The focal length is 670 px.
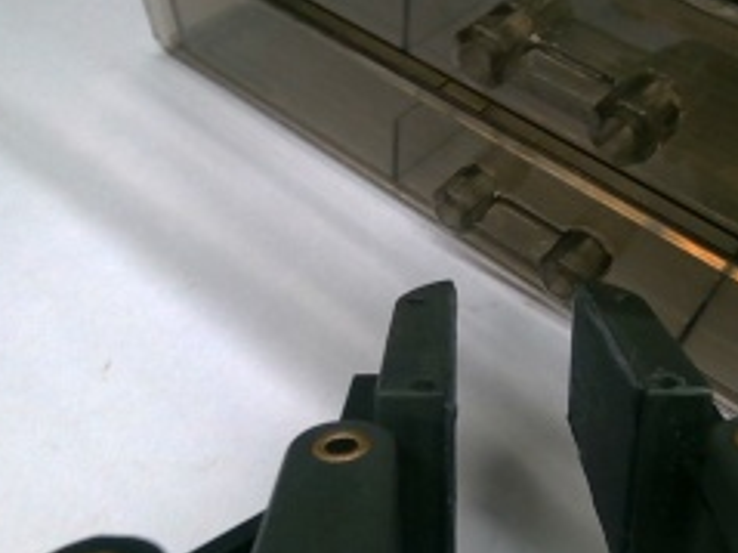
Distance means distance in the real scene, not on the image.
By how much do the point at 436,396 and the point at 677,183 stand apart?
2.37 inches

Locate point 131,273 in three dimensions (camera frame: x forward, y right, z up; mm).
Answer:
(146, -48, 1)

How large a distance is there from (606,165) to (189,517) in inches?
3.59

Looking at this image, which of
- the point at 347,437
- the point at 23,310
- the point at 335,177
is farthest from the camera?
the point at 335,177

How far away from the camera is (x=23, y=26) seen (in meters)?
0.199

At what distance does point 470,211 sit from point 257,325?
1.89 inches

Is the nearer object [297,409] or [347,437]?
[347,437]

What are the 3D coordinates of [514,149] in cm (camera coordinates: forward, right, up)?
(12.2, 2.7, 2.3)

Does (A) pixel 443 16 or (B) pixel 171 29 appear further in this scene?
(B) pixel 171 29

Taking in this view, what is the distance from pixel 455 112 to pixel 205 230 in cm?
6.2

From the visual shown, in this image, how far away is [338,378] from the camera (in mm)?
130

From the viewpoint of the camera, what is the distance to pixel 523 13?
10.3cm

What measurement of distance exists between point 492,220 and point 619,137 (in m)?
0.040

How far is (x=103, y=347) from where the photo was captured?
0.445 ft

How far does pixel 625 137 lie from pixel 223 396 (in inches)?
3.31

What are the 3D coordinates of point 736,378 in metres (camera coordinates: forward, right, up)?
(0.117, 0.068, -0.019)

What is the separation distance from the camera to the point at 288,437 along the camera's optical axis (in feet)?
0.405

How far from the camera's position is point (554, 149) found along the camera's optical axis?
11.6cm

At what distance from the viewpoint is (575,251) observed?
0.120m

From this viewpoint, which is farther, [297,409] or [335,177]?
[335,177]

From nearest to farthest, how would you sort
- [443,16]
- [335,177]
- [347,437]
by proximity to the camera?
[347,437]
[443,16]
[335,177]

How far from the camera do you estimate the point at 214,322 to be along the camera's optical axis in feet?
0.455

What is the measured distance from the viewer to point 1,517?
11.7 cm
